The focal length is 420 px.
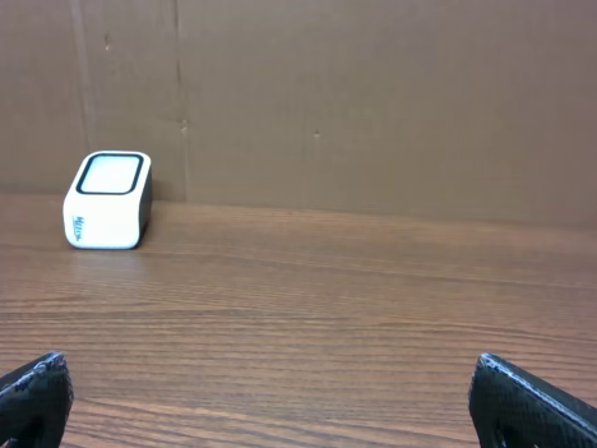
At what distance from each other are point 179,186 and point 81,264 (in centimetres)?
21.6

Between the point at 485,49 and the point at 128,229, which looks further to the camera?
the point at 485,49

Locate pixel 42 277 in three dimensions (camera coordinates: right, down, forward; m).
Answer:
(-0.278, 0.058, 0.427)

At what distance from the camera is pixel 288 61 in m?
0.556

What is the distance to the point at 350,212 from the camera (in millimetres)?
642

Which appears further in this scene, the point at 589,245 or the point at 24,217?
the point at 589,245

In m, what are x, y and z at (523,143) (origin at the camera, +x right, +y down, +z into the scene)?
(0.314, -0.113, 0.601)

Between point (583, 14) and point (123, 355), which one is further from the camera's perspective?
point (583, 14)

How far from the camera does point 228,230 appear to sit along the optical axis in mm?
559

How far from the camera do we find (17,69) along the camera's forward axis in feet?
1.841

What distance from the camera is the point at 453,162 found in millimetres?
615

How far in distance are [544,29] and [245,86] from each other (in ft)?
1.263

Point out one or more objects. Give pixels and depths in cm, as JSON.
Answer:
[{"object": "cardboard wall", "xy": [374, 98], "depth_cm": 57.7}]

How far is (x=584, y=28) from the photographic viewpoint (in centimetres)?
53.6

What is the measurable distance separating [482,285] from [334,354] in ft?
0.712

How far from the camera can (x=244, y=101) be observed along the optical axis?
579 millimetres

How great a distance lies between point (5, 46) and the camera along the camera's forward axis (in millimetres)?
548

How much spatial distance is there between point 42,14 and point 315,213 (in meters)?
0.469
